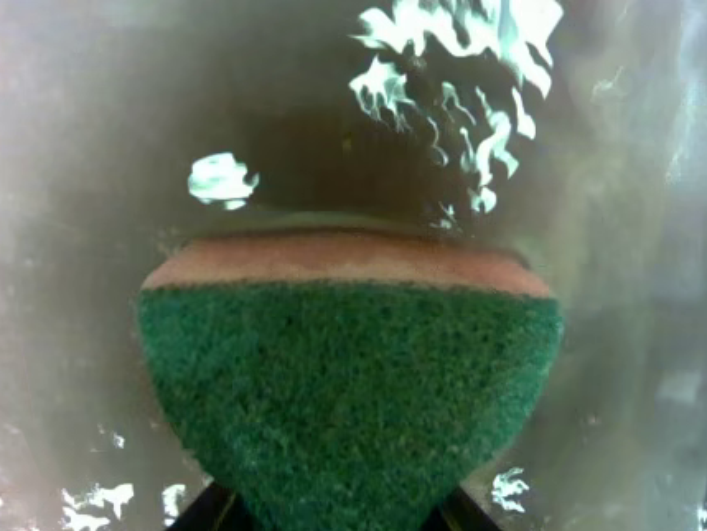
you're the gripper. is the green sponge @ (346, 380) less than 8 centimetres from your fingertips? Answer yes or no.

yes

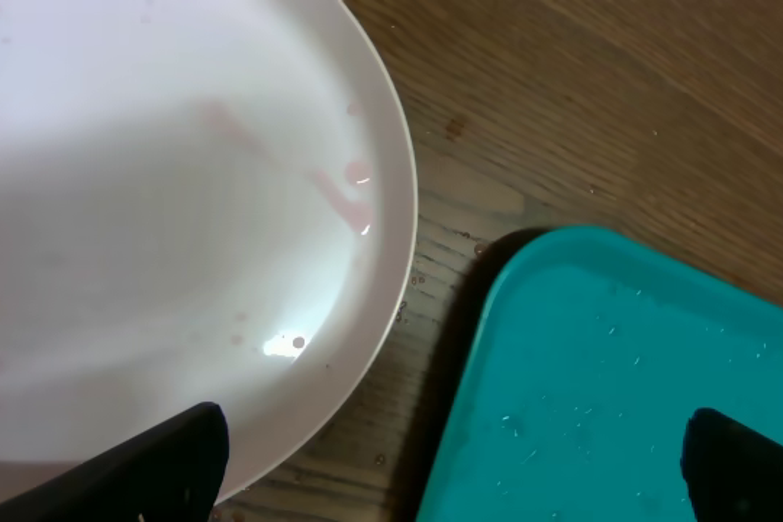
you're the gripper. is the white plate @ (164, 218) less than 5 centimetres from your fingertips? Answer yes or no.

no

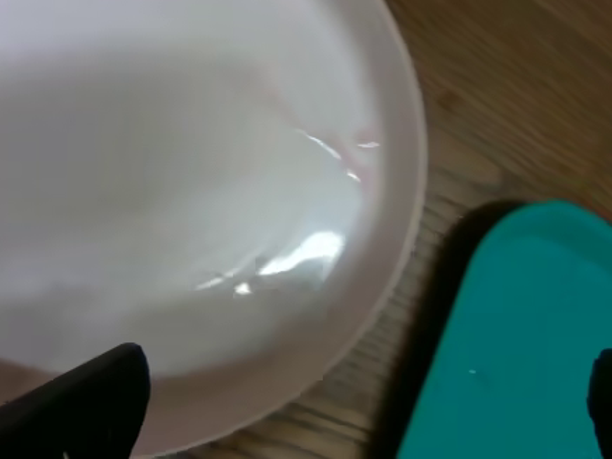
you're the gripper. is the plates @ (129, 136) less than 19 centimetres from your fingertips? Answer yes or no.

yes

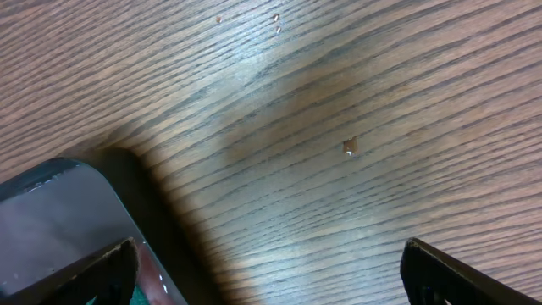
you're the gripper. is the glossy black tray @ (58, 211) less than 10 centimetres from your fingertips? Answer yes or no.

no

